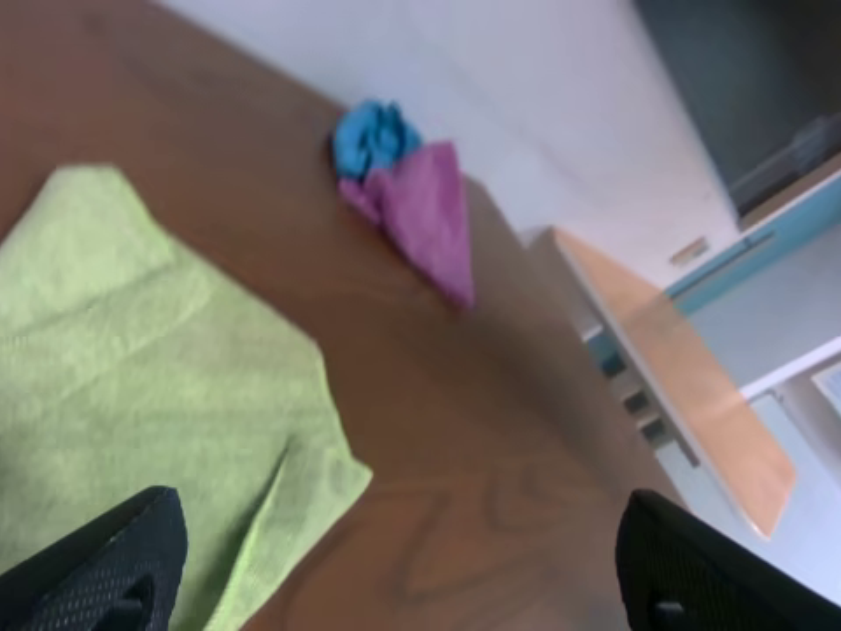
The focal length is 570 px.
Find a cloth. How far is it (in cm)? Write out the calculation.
Position in the image: (410, 198)
Edges: (395, 165), (448, 297)
Size in the image = sqrt((448 - 395)^2 + (297 - 165)^2) = 142 px
Real size ≈ 16.0 cm
Distance = focal length * real size / size in the image = 570 * 16.0 / 142 = 64.2 cm
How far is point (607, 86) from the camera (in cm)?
101.8
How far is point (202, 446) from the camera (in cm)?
29.7
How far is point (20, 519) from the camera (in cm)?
21.7
